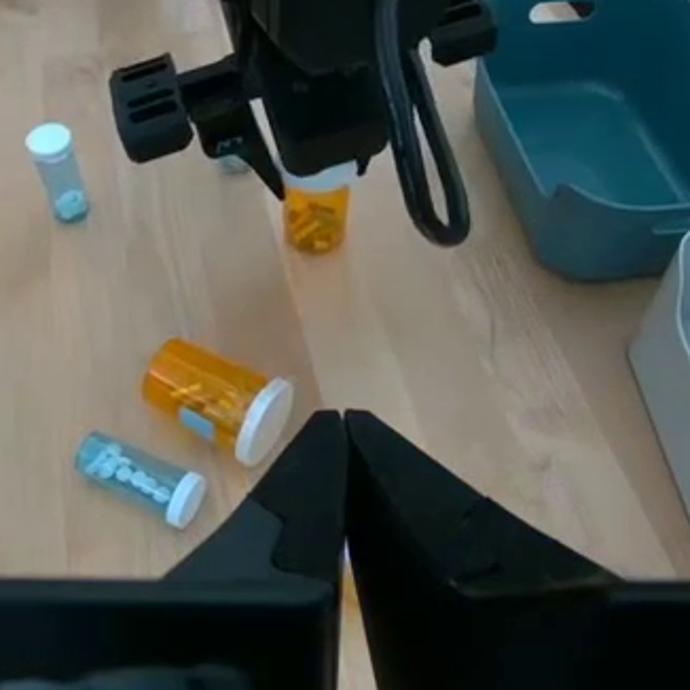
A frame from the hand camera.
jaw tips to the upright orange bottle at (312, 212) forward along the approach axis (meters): 0.302
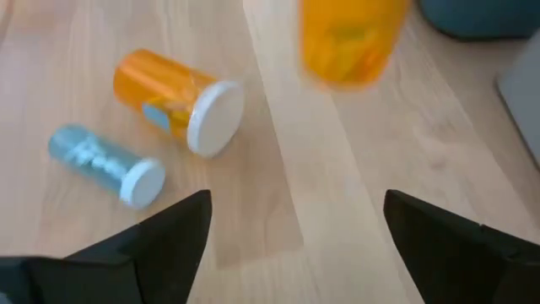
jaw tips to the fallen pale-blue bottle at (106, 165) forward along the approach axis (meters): 0.038
